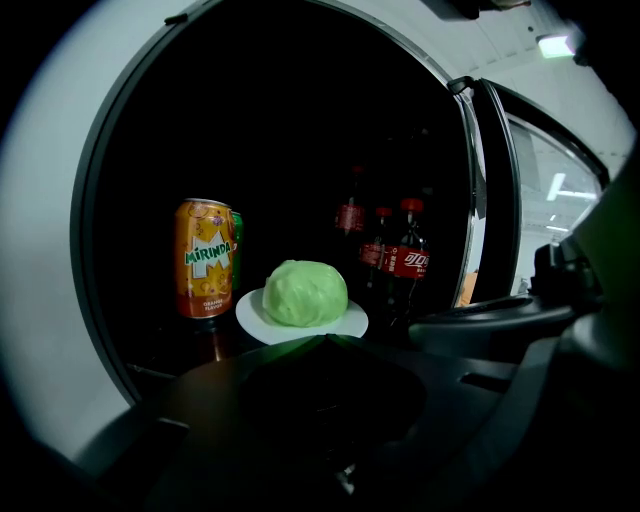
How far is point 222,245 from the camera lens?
12.2 centimetres

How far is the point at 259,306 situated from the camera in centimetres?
15.6

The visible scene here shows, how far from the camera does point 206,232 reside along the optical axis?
10.8 centimetres

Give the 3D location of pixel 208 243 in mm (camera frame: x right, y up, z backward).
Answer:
(-95, 11, -110)

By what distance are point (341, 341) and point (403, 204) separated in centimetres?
16.3

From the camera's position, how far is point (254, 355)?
65 mm

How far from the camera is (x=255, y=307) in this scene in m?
0.153

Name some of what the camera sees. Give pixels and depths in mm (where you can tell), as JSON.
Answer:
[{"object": "pale green cabbage", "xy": [306, 293], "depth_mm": 128}, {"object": "white plate", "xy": [254, 314], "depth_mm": 141}, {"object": "fridge door", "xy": [495, 190]}, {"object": "orange Mirinda can", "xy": [203, 259], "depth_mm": 109}]

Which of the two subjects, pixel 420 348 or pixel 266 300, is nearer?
pixel 420 348

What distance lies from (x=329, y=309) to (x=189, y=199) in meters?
0.160

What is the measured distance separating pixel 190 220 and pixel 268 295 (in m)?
0.096

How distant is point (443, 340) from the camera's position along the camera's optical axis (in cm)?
7.4

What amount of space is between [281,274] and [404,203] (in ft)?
0.528

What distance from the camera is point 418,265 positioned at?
0.146m

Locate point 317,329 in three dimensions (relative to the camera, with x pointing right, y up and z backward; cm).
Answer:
(-0.4, -7.0, -13.7)

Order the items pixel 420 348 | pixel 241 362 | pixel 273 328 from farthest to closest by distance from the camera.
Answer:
pixel 273 328 > pixel 420 348 > pixel 241 362

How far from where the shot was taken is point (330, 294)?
13.6cm

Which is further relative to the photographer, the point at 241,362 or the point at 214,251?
the point at 214,251
